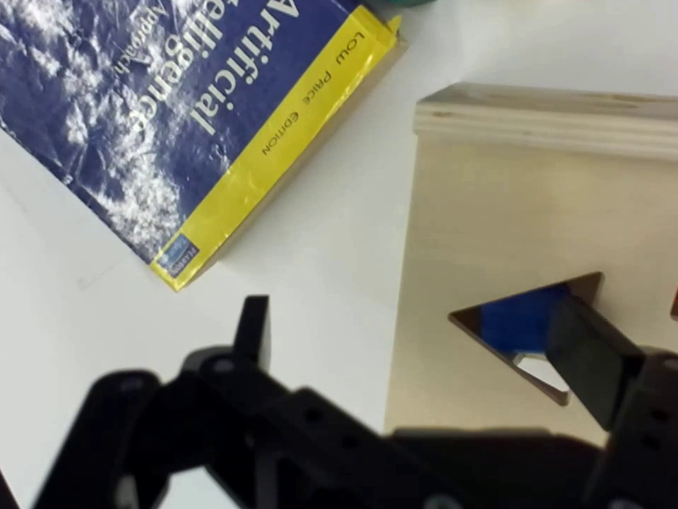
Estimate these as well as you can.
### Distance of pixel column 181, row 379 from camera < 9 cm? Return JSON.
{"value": false}

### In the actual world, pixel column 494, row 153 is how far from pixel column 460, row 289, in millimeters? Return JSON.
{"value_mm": 47}

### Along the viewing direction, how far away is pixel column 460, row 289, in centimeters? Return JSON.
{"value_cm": 17.5}

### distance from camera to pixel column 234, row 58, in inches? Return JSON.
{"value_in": 10.2}

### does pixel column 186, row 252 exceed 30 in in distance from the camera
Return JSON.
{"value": false}

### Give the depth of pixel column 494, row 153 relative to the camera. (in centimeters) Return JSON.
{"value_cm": 15.3}

